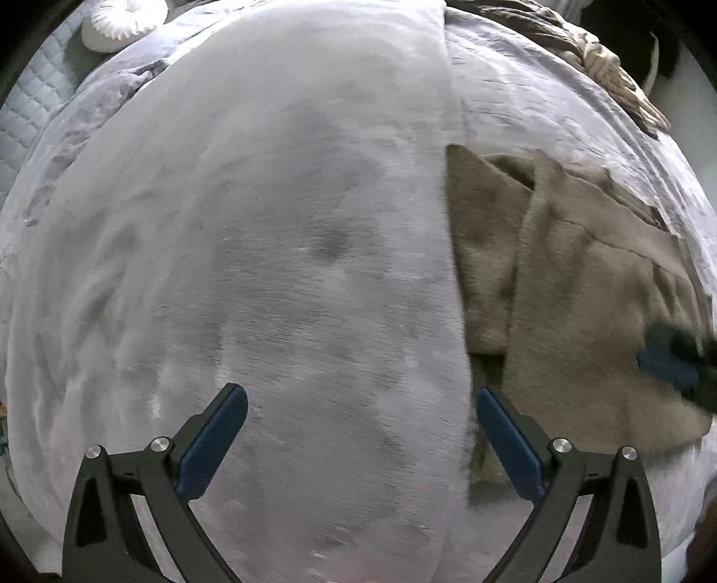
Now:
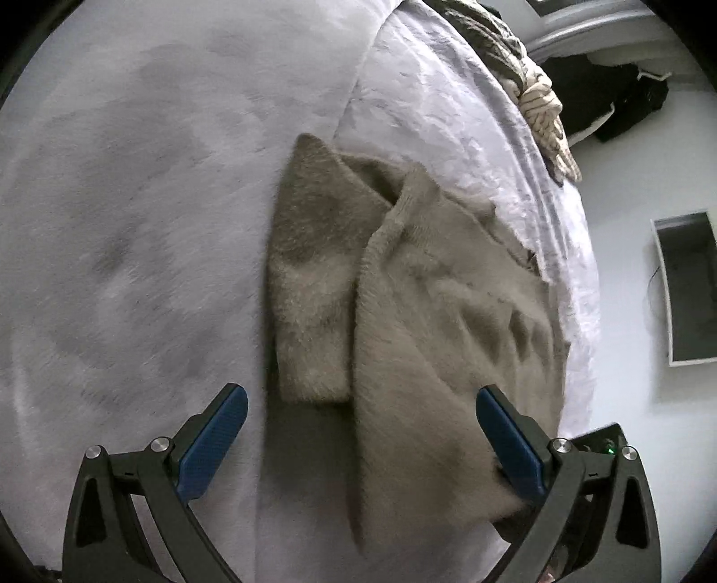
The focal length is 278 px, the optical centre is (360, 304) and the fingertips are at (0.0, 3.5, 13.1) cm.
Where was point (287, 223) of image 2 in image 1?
[461, 214]
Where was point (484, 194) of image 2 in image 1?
[596, 163]
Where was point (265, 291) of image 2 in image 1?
[456, 267]
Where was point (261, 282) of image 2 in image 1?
[453, 259]
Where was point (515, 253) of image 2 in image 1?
[640, 212]
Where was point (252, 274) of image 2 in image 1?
[446, 253]
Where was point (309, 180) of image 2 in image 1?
[467, 178]
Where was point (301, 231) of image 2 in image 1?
[473, 218]
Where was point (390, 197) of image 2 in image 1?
[527, 183]
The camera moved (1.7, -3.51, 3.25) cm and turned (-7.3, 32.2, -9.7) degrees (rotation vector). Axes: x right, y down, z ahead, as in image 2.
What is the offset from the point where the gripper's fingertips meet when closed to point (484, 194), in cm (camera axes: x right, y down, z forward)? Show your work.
In image 1: (596, 163)
Lens distortion: too large to triangulate
Depth by eye ≈ 25.9 cm
Right of the camera ≈ 13.3 cm
Down from the camera ≈ -11.7 cm
From the fingertips = (right, down, depth) − fingertips = (13.3, -11.7, 25.9) − (0.0, 3.5, 13.1) = (13.3, -15.2, 12.8) cm
Between the fingers? no
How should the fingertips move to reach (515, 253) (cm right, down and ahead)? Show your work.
In image 1: (640, 212)
Lens distortion: too large to triangulate
Depth by eye ≈ 28.3 cm
Right of the camera ≈ 18.0 cm
Down from the camera ≈ -5.9 cm
From the fingertips = (right, down, depth) − fingertips = (18.0, -5.9, 28.3) − (0.0, 3.5, 13.1) = (18.0, -9.4, 15.2) cm
Between the fingers? no
